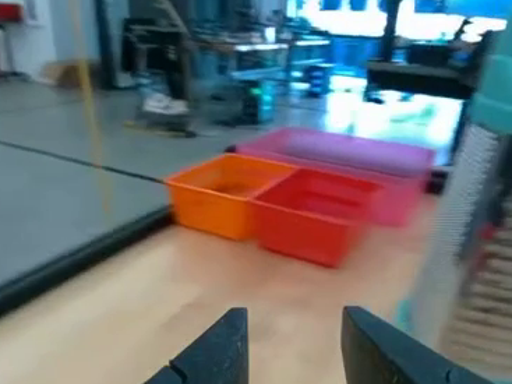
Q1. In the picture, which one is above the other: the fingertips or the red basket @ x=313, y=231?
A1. the red basket @ x=313, y=231

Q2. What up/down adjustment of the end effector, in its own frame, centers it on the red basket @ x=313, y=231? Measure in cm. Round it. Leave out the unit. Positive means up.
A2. -9

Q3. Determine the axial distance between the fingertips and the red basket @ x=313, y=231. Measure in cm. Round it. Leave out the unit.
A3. 33

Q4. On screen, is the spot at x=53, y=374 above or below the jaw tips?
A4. below

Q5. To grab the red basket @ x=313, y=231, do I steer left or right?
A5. right

